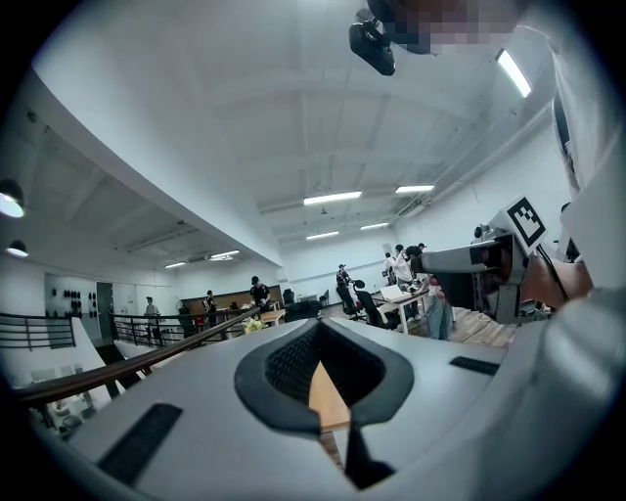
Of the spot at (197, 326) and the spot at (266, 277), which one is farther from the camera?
The spot at (266, 277)
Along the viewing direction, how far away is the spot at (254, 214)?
344 centimeters
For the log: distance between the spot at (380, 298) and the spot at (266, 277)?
466 centimeters
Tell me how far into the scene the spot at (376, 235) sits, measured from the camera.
627 centimeters
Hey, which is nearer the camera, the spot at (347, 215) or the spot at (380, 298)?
The spot at (380, 298)
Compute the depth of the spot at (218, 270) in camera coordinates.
558 centimeters
